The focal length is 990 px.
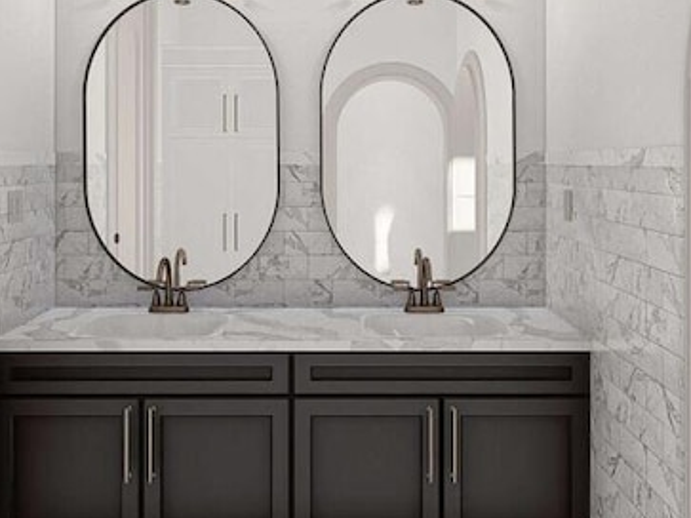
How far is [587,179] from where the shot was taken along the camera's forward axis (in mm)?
3152

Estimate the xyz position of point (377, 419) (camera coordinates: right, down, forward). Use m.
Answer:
(0.10, 0.50, 3.13)

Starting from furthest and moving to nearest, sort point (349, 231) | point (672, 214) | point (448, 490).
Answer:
point (349, 231)
point (448, 490)
point (672, 214)

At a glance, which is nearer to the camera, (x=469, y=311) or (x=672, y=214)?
(x=672, y=214)

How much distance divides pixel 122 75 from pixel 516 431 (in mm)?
1895

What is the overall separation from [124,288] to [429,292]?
1139mm

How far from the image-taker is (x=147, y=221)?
366 cm

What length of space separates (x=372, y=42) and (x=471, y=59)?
0.37 m

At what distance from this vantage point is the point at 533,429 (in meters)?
3.16

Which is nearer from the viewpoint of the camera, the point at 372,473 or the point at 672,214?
the point at 672,214

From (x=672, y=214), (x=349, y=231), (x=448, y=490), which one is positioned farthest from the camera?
(x=349, y=231)

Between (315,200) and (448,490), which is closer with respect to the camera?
(448,490)

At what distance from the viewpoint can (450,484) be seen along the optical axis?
10.3 ft

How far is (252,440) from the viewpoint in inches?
123

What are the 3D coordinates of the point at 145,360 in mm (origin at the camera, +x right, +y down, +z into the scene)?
(-625, 319, 3062)

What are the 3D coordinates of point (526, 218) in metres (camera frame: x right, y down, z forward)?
(0.68, -0.16, 3.76)

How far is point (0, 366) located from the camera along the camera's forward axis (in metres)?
3.03

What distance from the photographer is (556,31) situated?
3520 mm

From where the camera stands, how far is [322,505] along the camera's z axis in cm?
314

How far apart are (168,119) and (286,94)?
0.45 meters

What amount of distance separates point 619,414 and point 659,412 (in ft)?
1.23

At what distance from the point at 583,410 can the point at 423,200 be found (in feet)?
3.25

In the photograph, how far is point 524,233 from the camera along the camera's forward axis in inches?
148
